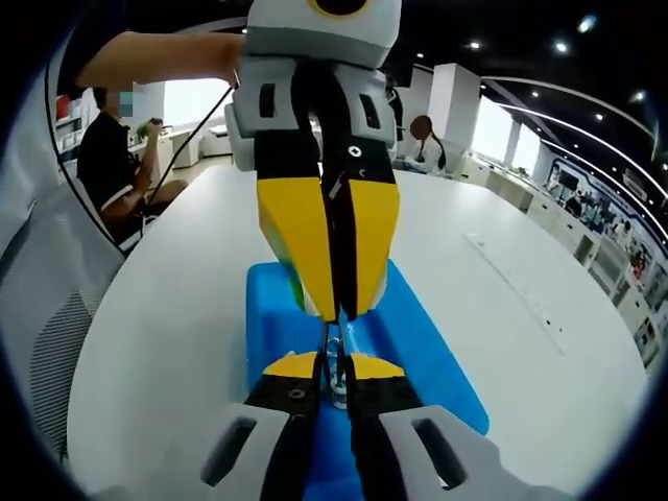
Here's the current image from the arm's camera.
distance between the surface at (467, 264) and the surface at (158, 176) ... 3584 millimeters
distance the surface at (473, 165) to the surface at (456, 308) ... 3267 millimeters
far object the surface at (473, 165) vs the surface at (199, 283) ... The surface at (473, 165)
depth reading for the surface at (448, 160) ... 1932 millimeters
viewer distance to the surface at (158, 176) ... 2264 millimeters
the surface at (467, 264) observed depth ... 298 millimeters
